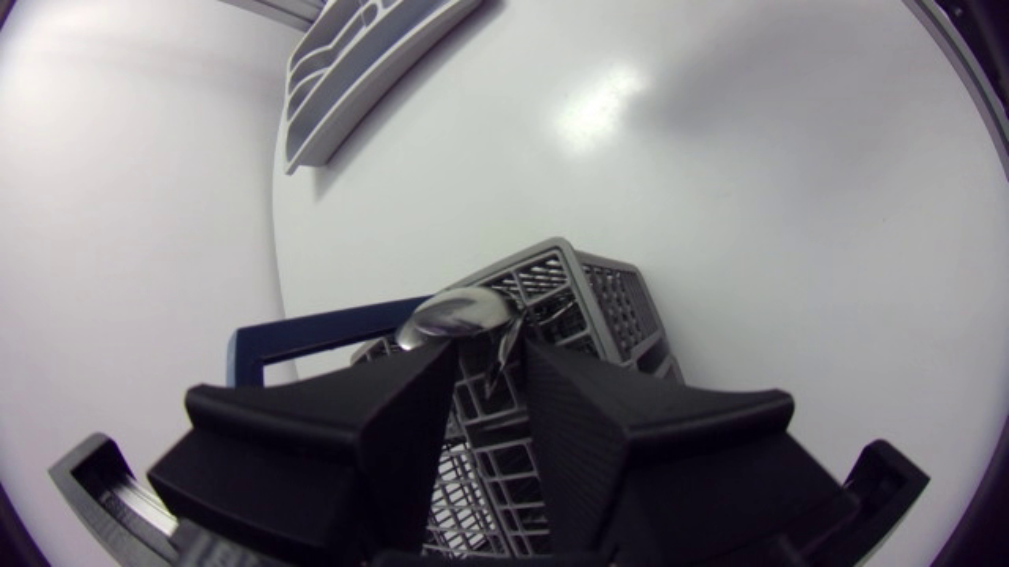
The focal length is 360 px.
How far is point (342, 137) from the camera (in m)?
0.433
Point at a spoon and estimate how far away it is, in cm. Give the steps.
Location: (457, 320)
Edges: (399, 328), (507, 302)
Span in pixels = sqrt((507 - 399)^2 + (328 - 302)^2) = 111 px
Physical span: about 3.6 cm
Distance from the camera = focal length * physical span / span in pixels = 360 * 3.6 / 111 = 11.7 cm
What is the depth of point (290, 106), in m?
0.468
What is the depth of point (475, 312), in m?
0.112
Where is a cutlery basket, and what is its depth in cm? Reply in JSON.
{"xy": [587, 296], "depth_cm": 11.4}
